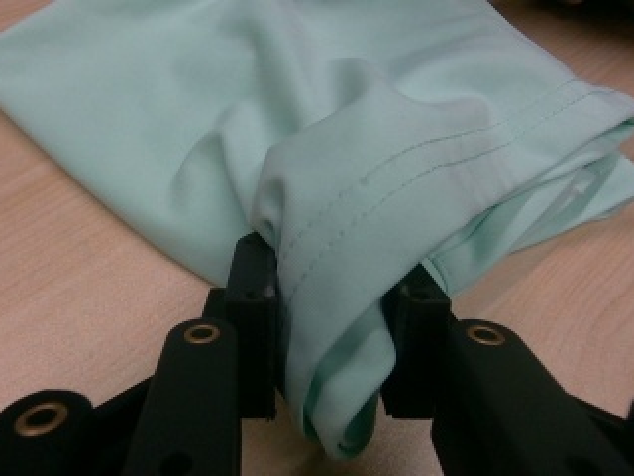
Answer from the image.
distant one of the surface at column 573, row 219, the surface at column 46, row 387 = the surface at column 573, row 219
distance camera to the surface at column 399, row 354 = 3 in
depth of the surface at column 102, row 363 = 4 in
the surface at column 450, row 397 or the surface at column 20, row 266 farther away = the surface at column 20, row 266
the surface at column 379, row 147 distance from lens = 4 in
